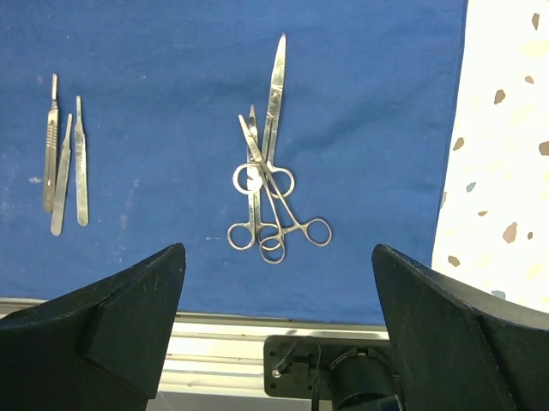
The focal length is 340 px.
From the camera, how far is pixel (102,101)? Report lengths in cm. 29.8 centimetres from the camera.
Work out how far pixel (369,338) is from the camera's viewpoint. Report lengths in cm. Depth: 34.9 centimetres.
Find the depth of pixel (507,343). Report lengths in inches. Somewhere near 2.4 inches.
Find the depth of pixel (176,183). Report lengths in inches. It's 12.5 inches away.
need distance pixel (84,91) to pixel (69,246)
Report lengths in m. 0.157 metres or so.
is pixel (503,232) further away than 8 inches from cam Yes
